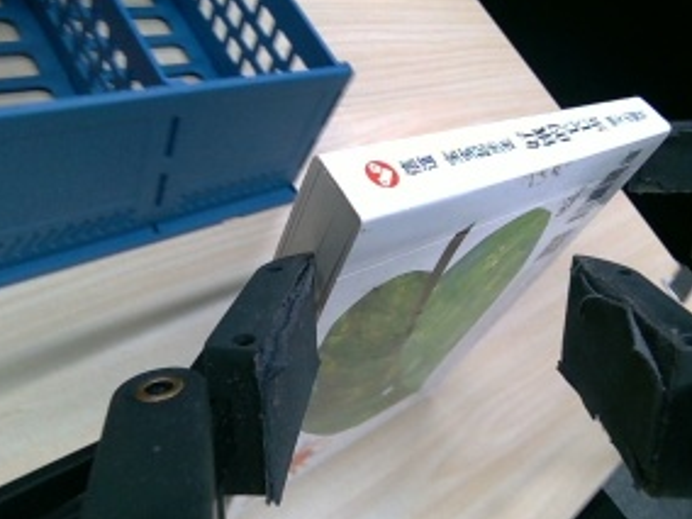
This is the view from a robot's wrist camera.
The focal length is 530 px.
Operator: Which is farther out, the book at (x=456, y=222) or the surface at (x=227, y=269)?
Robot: surface at (x=227, y=269)
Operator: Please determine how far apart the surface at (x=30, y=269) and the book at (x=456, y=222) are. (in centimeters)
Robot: 20.3
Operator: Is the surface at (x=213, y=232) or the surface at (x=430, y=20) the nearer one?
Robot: surface at (x=213, y=232)
